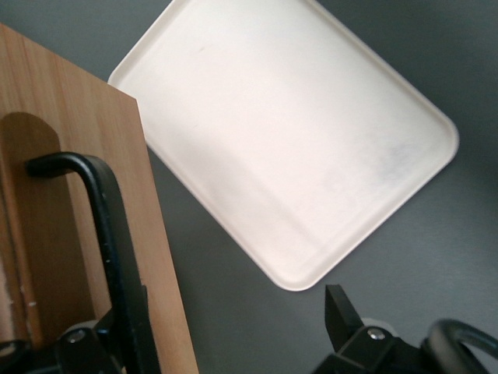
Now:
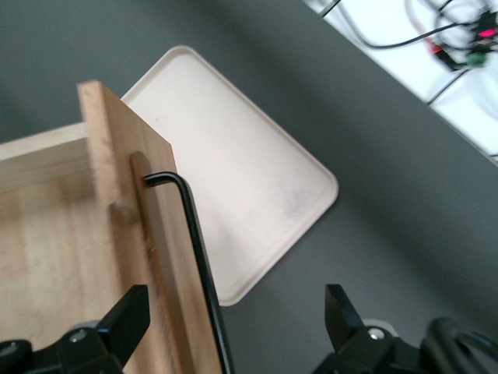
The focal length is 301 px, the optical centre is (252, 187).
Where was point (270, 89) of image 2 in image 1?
[360, 0]
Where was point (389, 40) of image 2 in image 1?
out of view
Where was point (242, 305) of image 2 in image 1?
[316, 291]
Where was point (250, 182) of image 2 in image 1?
[330, 132]
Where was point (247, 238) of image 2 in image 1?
[325, 207]
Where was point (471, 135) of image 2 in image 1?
out of view
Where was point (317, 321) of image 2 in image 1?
[417, 316]
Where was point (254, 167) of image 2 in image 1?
[336, 112]
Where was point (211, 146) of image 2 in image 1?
[275, 84]
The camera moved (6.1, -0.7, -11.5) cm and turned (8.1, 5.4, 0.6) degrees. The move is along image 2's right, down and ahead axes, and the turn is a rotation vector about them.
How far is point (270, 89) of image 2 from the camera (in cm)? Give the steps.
Same point in image 1: (360, 0)
Lens distortion: small
Without the rotation = (360, 0) rotated by (-8.1, -5.4, -0.6) degrees = (321, 58)
Parallax in x = 321 - 270 = 51 px
Pixels from centre = 321 - 252 = 69 px
Depth = (focal length * move right - pixels from centre * move ahead) / parallax = (301 * 6.1 - 69 * (-11.5)) / 51 = (1836.1 - (-793.5)) / 51 = 2629.6 / 51 = 51.6 cm
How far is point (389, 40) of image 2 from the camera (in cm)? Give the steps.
Same point in image 1: out of view, so can't triangulate
Estimated depth ≈ 49.9 cm
